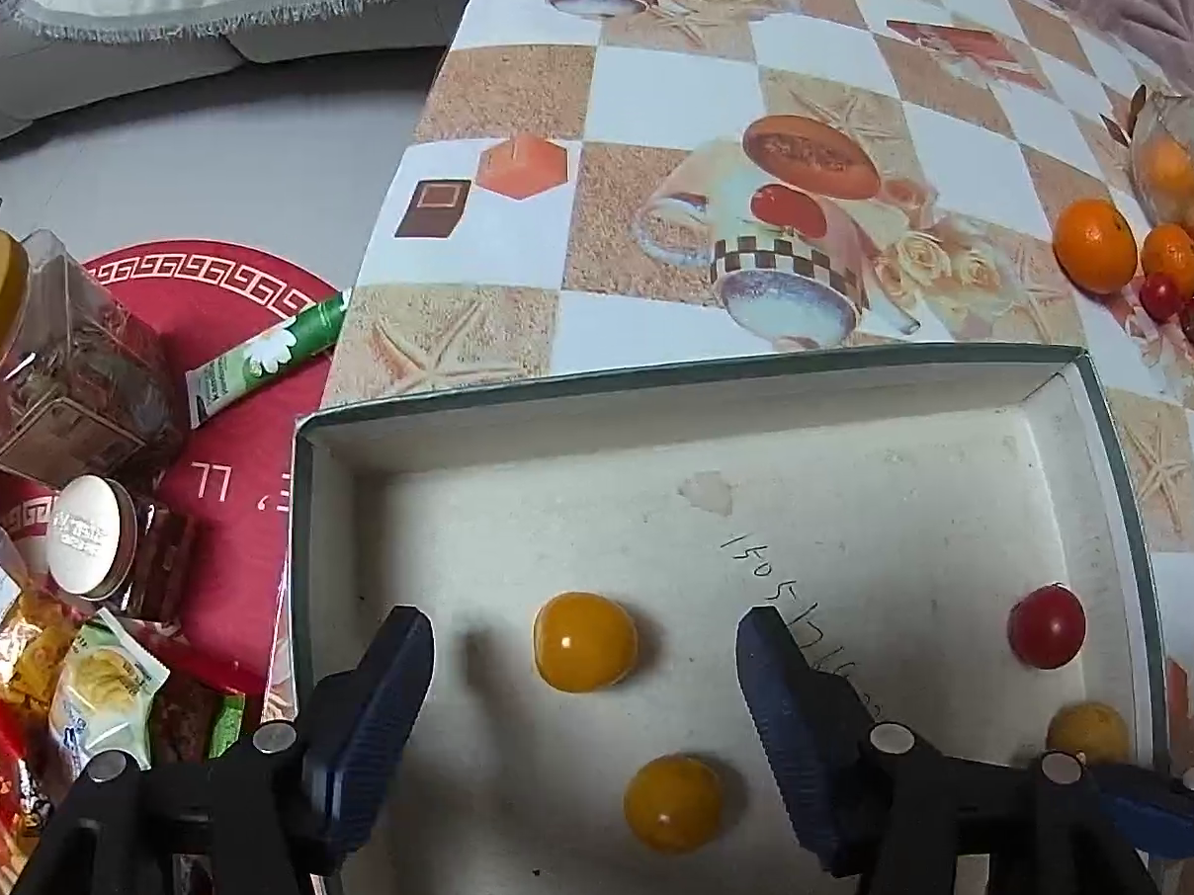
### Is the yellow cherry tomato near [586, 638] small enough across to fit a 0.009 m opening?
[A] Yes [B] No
[B]

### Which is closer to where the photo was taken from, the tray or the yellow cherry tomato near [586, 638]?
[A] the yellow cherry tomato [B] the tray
[A]

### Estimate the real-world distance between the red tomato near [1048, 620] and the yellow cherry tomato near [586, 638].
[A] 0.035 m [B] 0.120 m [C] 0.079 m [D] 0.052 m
[B]

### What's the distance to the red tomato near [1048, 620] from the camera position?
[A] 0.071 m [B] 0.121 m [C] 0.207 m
[B]

